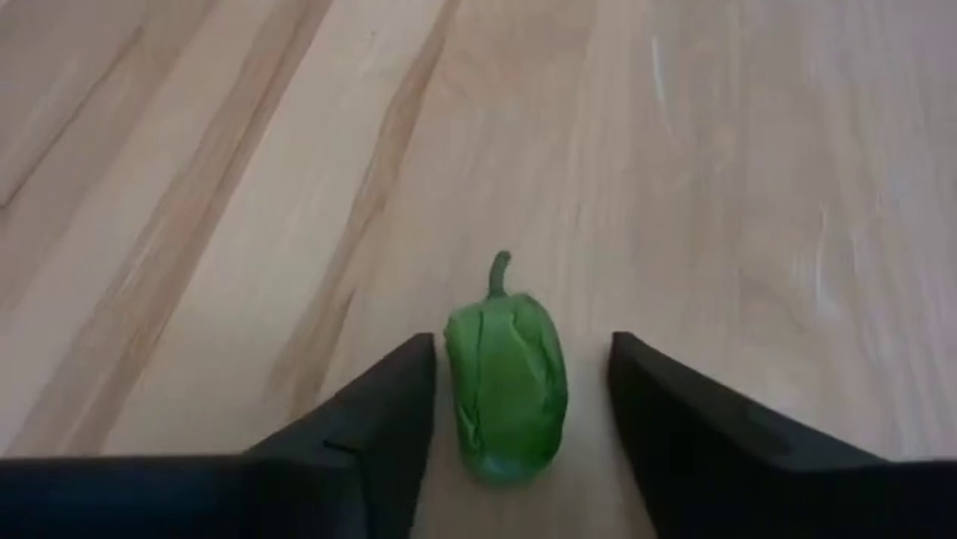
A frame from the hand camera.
width of the small green pepper in scene	22 mm.
the small green pepper length estimate	51 mm.
the small green pepper depth estimate	93 mm.
